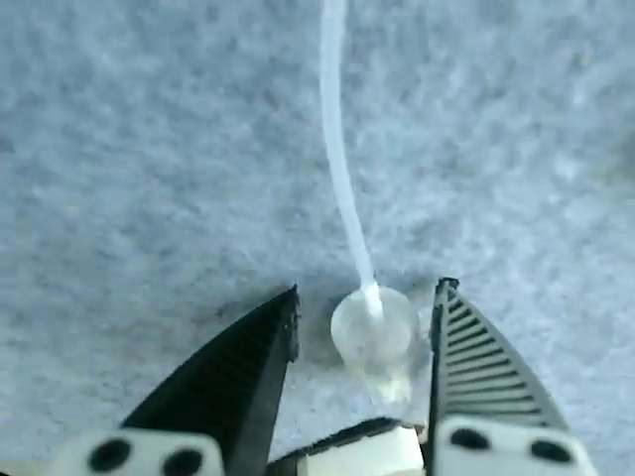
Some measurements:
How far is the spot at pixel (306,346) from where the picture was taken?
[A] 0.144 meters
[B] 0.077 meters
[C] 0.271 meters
[A] 0.144 meters
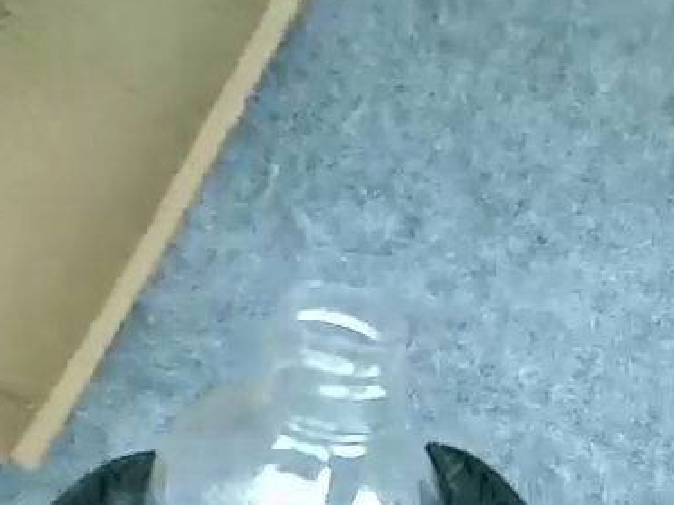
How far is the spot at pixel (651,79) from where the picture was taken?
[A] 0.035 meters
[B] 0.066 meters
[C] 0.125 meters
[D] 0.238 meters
[D] 0.238 meters
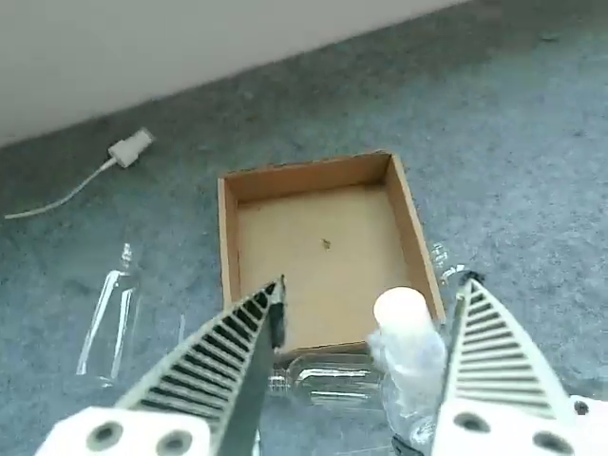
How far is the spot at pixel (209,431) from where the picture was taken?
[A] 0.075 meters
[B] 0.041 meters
[A] 0.075 meters
